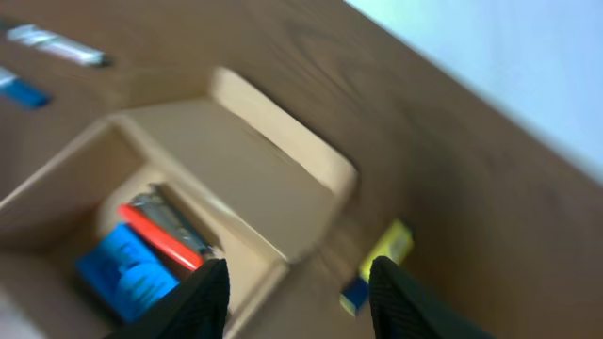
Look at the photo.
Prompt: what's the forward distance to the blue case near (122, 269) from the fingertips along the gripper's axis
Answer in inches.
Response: 5.7 inches

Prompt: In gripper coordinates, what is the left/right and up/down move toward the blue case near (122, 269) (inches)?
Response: 6.5 inches to the left, 5.2 inches down

